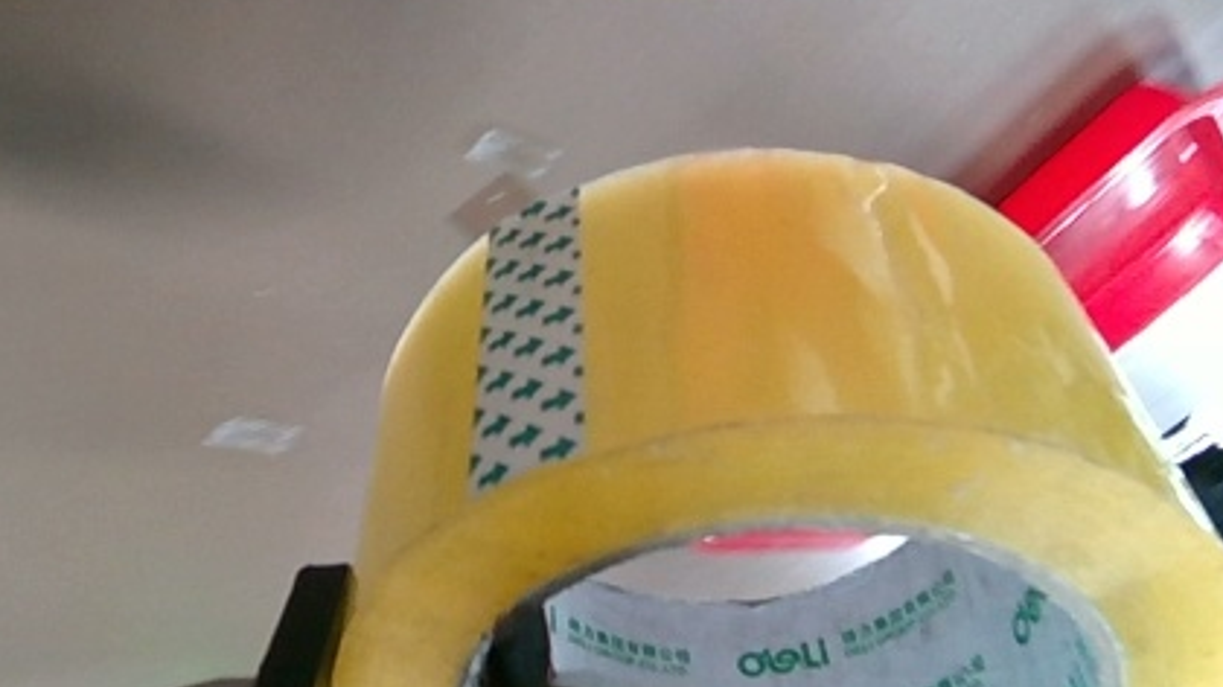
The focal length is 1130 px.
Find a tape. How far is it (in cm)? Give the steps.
Position in the image: (813, 350)
Opposite edges: (369, 511), (1196, 515)
Size in pixels = sqrt((1196 - 369)^2 + (515 - 511)^2) = 827 px
Actual size: about 9.0 cm
Distance = focal length * actual size / size in pixels = 1130 * 9.0 / 827 = 12.3 cm
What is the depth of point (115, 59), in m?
0.243
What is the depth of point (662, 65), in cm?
33.3
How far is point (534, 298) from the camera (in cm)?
13.8
